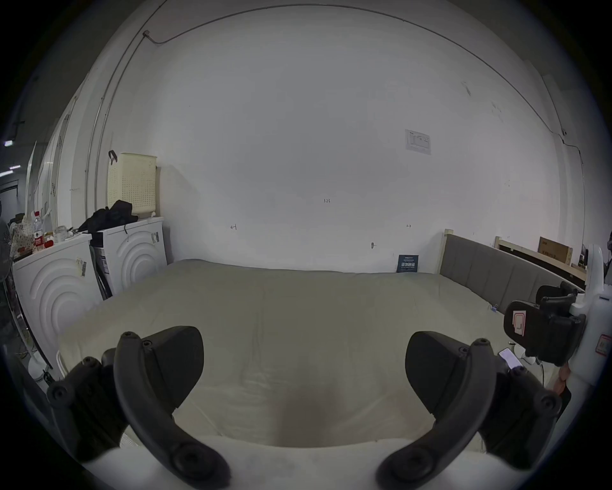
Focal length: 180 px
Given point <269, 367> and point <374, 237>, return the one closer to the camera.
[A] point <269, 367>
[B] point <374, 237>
A

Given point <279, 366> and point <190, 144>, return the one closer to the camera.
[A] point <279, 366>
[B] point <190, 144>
A

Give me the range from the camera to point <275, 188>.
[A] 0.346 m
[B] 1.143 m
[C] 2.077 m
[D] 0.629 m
B

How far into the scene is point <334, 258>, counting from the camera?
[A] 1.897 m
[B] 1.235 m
B

